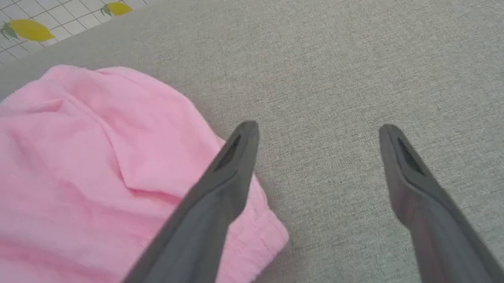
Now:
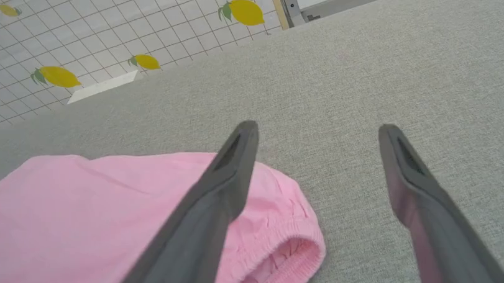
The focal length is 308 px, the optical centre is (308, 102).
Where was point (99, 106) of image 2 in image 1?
[66, 49]
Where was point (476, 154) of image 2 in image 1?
[445, 70]
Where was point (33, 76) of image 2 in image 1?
[2, 30]
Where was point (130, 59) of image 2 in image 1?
[102, 8]
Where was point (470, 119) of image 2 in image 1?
[442, 37]
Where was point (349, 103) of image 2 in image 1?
[321, 29]
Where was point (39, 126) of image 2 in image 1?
[7, 73]
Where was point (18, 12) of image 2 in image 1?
out of view
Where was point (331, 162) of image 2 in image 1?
[301, 86]
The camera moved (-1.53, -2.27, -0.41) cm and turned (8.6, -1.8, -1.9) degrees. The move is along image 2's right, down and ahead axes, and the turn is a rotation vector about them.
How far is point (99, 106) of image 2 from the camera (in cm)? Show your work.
Match in image 1: (66, 49)
Lens distortion: too large to triangulate
Depth ≈ 37.7 cm
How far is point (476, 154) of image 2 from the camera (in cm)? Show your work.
Match in image 1: (445, 70)
Lens distortion: small
Corrected for the turn = (445, 70) rotated by (-8.6, 1.8, 1.9) degrees = (457, 121)
Shift in y = 121 − 154 = -33 px
Pixels from centre = 121 − 102 = 19 px
Depth = (focal length × move down − pixels from centre × move ahead) ÷ shift = (308 × (-2.27) − 19 × (-0.41)) ÷ (-33) = (-699.16 − (-7.79)) ÷ (-33) = -691.37 ÷ (-33) = 21.0 cm
